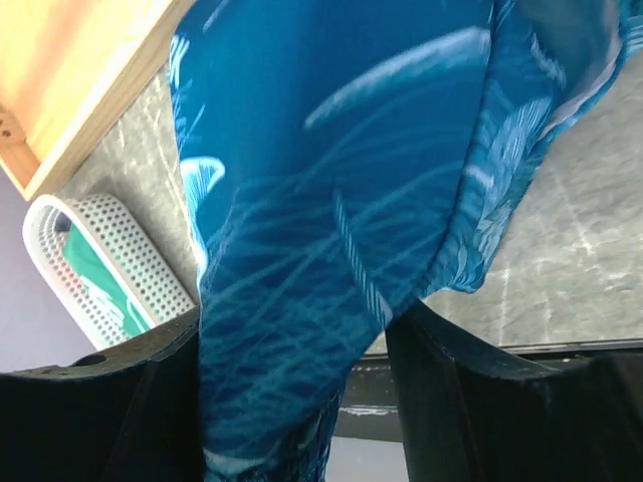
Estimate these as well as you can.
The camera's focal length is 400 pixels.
Operator: Can you tell how far the fabric @ (332, 251) is from the camera?
Robot: approximately 83 mm
Operator: Can you tell how far point (108, 211) is from the camera?
Robot: approximately 565 mm
Operator: Can you tell how far point (489, 364) is from the camera?
Robot: approximately 72 mm
Operator: Can you tell how far point (129, 274) is from the camera?
Robot: approximately 544 mm
Operator: Can you tell how far point (330, 250) is from the camera?
Robot: approximately 83 mm
Operator: Can you tell how far point (162, 373) is from the camera?
Robot: approximately 74 mm
Operator: Point (125, 138) or point (505, 363): which one is farther away from the camera?
Robot: point (125, 138)
Operator: What distance is there between the fabric @ (332, 251) and point (489, 364)?
Robot: approximately 37 mm
